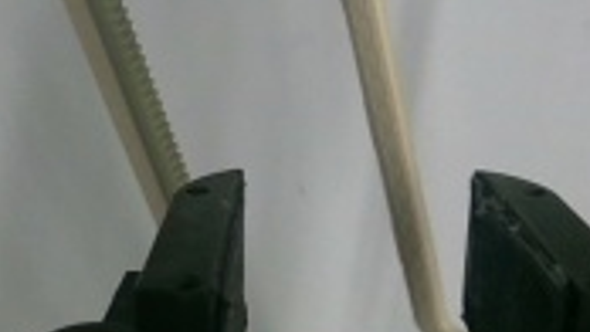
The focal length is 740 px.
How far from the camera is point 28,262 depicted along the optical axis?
0.625 feet

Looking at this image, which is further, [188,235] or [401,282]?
[401,282]

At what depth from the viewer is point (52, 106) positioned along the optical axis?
0.19 metres

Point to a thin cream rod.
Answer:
(364, 35)

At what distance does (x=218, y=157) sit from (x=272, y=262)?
39 millimetres

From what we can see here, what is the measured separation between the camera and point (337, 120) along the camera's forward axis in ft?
0.77

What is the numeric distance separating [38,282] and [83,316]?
0.02 metres

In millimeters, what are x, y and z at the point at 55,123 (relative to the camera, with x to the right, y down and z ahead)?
(-61, -11, 189)

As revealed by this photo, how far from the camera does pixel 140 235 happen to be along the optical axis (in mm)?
205

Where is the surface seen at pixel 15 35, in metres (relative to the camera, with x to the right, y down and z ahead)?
(-0.068, -0.032, 0.181)

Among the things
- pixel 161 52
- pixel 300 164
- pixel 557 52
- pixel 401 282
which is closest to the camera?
pixel 161 52

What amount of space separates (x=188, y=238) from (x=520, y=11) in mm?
222

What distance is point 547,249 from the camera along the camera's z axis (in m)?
0.08

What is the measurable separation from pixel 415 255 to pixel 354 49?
0.07 metres

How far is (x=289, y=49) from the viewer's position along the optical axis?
223mm

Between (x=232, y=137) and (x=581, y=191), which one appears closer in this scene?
(x=232, y=137)

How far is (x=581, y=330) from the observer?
0.07 meters

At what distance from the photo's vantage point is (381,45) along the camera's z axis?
0.786 feet
